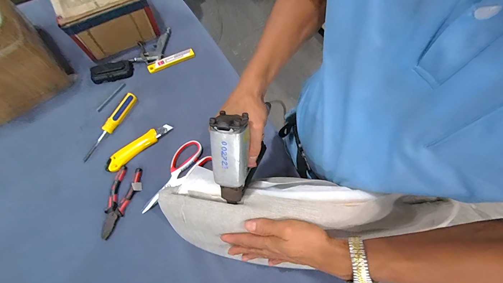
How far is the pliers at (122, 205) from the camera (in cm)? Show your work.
Edge pixels: (142, 170), (101, 230)
True size parallel to the image plane: about 16.2 cm
Size in pixels = sqrt((142 - 101)^2 + (230 - 170)^2) = 73 px
Focal length: about 240 px
Distance = focal length * true size / size in pixels = 240 * 16.2 / 73 = 53.3 cm
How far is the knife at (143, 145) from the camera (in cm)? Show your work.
Edge pixels: (105, 170), (167, 124)
True size parallel to the image plane: about 18.5 cm
Size in pixels = sqrt((167 - 105)^2 + (170 - 124)^2) = 77 px
Distance = focal length * true size / size in pixels = 240 * 18.5 / 77 = 57.7 cm
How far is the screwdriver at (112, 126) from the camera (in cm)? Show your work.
Edge pixels: (134, 94), (83, 160)
True size parallel to the image plane: about 20.6 cm
Size in pixels = sqrt((134 - 83)^2 + (160 - 94)^2) = 83 px
Distance = focal length * true size / size in pixels = 240 * 20.6 / 83 = 59.6 cm
